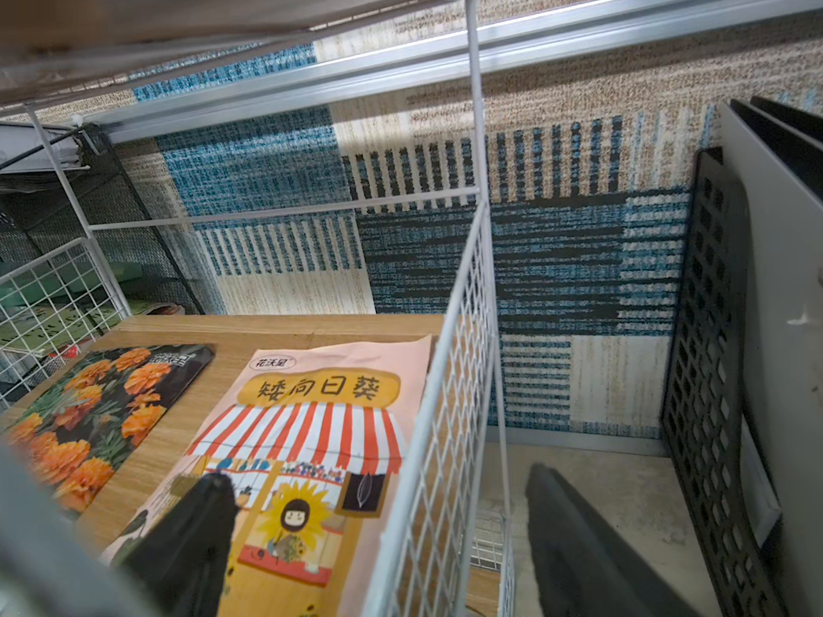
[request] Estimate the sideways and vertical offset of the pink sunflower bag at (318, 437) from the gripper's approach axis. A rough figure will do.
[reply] 3 cm to the left; 6 cm down
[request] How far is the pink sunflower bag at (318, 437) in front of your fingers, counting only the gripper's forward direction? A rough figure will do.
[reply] 7 cm
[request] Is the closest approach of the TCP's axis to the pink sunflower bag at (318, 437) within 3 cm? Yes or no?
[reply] no
